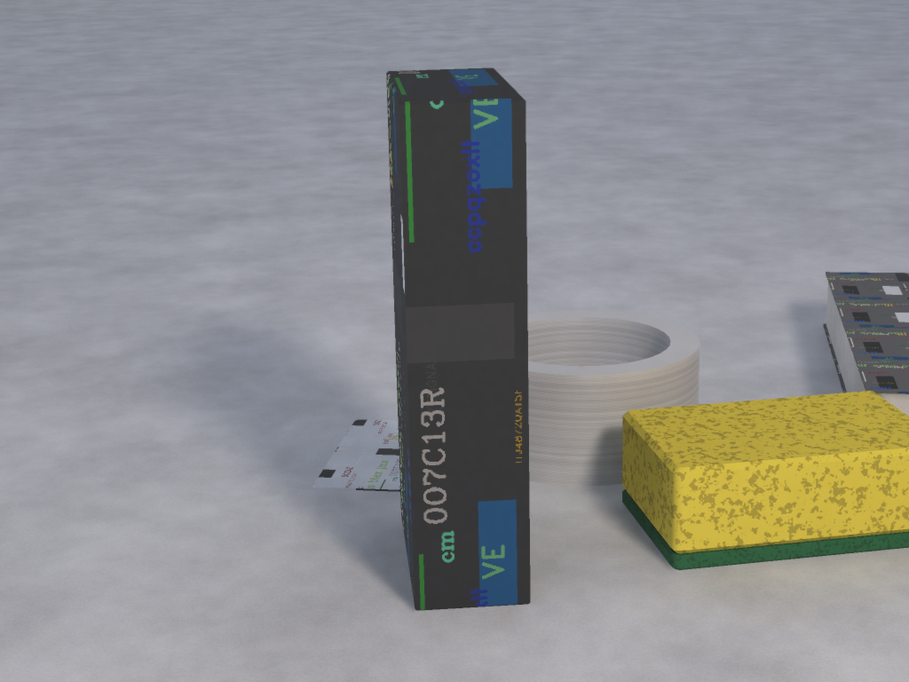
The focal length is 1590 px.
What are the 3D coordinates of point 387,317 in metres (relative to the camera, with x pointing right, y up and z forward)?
(-0.039, 0.014, 0.916)

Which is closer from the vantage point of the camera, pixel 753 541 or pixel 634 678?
pixel 634 678

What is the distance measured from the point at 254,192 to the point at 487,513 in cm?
79.7

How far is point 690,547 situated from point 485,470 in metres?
0.09

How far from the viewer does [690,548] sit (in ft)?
1.88

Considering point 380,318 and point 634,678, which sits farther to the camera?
point 380,318

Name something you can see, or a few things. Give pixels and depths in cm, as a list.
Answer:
- box [461, 334]: 52.1 cm

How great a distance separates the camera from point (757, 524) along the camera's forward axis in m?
0.57

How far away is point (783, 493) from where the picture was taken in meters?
0.57

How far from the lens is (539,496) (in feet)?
2.12

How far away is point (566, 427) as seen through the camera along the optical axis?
65.0cm

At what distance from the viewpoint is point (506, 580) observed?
547 millimetres

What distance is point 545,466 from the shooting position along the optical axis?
2.158 feet

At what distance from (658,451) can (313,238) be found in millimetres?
578

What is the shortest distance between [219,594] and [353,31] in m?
2.18

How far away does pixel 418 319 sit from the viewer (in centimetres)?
51.8

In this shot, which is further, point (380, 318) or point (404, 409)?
point (380, 318)

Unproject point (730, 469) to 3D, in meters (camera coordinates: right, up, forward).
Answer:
(0.098, -0.046, 0.567)
